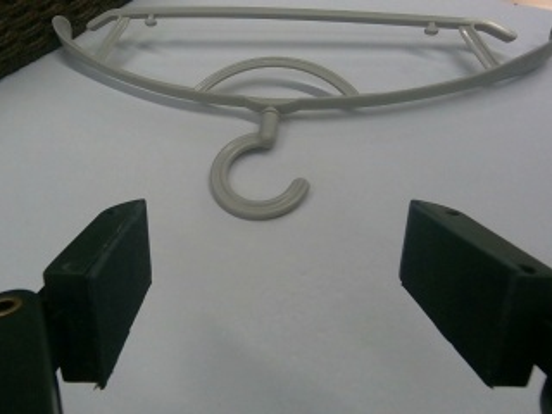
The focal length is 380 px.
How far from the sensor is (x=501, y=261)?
0.074 meters

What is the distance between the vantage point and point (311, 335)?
188mm

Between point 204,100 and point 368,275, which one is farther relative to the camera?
point 204,100

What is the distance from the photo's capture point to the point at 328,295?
19.9cm

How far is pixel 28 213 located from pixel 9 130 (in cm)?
9.0

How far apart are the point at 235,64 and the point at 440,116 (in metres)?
0.161

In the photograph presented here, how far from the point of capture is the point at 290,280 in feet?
0.669

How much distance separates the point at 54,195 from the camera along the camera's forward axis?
0.237m

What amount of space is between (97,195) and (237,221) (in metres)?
0.096

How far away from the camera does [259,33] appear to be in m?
0.338

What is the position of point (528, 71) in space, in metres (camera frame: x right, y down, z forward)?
(0.188, -0.102, 0.298)

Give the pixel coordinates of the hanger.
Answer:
[268,111]

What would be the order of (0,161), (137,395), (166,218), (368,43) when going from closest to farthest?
(137,395) < (166,218) < (0,161) < (368,43)

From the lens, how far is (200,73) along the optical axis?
0.308 metres

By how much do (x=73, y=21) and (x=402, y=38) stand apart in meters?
0.299

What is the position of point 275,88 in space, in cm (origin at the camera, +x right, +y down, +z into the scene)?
(-0.1, -9.2, 29.3)

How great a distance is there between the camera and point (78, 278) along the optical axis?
6.4 centimetres

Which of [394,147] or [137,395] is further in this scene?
[394,147]
